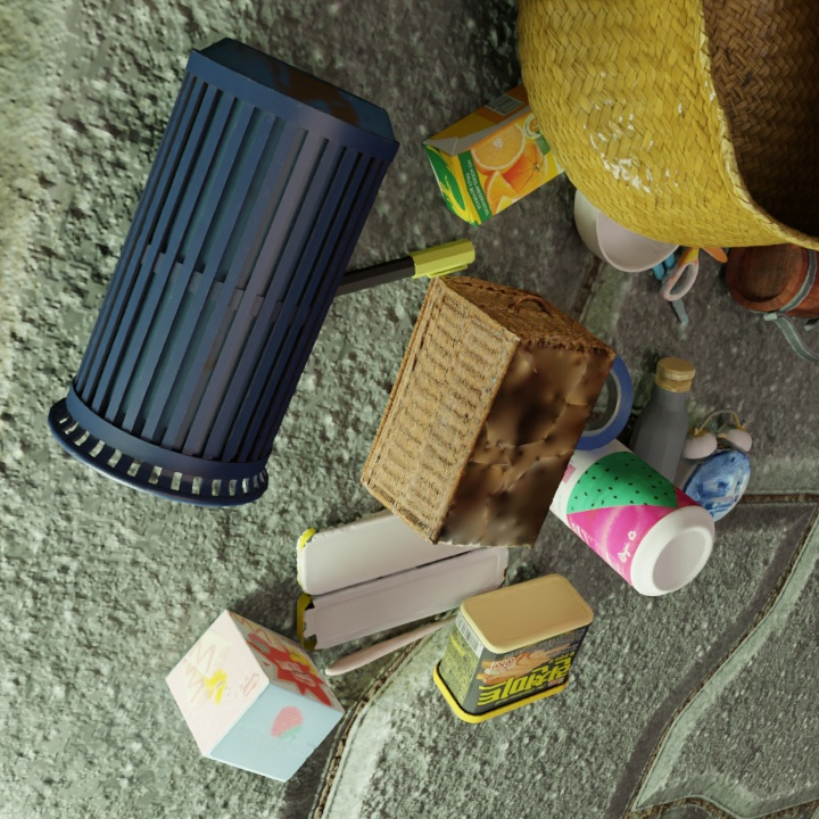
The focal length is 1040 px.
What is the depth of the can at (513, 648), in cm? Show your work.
Opposite edges: (433, 677), (593, 615)
Actual span ≈ 16.3 cm
Span in the image = √((593 - 433)² + (677 - 615)²) = 172 px
Depth = focal length × actual span / span in the image = 1040 × 16.3 / 172 = 98.6 cm
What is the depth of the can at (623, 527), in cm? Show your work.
Opposite edges: (568, 464), (701, 570)
Actual span ≈ 14.9 cm
Span in the image = √((701 - 568)² + (570 - 464)²) = 170 px
Depth = focal length × actual span / span in the image = 1040 × 14.9 / 170 = 91.2 cm
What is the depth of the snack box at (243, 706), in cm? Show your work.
Opposite edges: (191, 647), (312, 753)
Actual span ≈ 12.9 cm
Span in the image = √((312 - 191)² + (753 - 647)²) = 161 px
Depth = focal length × actual span / span in the image = 1040 × 12.9 / 161 = 83.3 cm
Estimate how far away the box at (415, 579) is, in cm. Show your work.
Opposite edges: (296, 603), (508, 548)
Actual span ≈ 19.1 cm
Span in the image = √((508 - 296)² + (603 - 548)²) = 219 px
Depth = focal length × actual span / span in the image = 1040 × 19.1 / 219 = 90.7 cm
